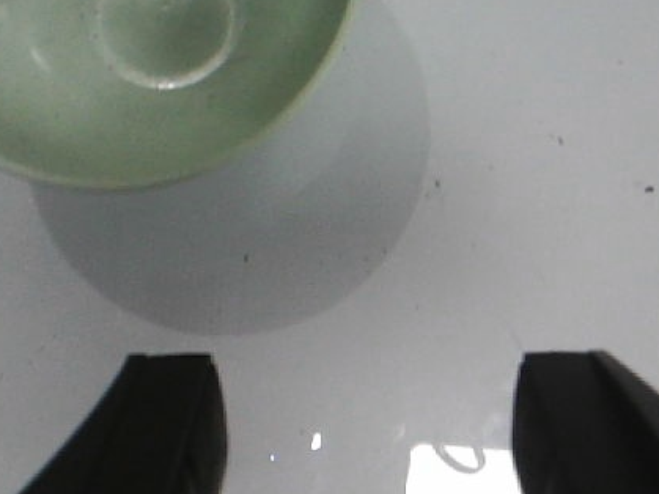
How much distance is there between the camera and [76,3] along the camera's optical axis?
265 mm

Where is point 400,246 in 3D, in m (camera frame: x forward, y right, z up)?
(0.258, 0.024, 0.000)

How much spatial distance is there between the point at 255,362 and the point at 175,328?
29 millimetres

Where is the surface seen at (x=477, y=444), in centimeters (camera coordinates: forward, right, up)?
(25.4, 4.8, -6.3)

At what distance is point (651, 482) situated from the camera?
0.087 meters

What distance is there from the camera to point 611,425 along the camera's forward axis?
9.5 cm

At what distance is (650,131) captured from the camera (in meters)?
0.257

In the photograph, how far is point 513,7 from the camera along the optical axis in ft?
0.857

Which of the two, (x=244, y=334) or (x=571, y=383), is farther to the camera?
(x=244, y=334)

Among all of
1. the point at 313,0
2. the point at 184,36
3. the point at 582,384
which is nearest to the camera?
the point at 582,384

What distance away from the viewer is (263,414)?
0.257 metres

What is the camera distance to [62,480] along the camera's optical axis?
0.292 feet

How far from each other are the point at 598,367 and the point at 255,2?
0.644 ft

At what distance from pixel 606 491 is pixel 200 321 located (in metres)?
0.187

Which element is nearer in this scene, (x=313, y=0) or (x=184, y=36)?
(x=313, y=0)

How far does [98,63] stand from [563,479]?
222 millimetres

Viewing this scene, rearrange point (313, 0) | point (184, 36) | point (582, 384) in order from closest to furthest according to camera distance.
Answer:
point (582, 384)
point (313, 0)
point (184, 36)

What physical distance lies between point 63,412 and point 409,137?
0.145 meters

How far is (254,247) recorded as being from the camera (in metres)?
0.259

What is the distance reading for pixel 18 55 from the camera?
261 mm

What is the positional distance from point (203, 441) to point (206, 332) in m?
0.158

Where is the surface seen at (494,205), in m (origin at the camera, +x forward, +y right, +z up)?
(0.257, 0.055, 0.014)
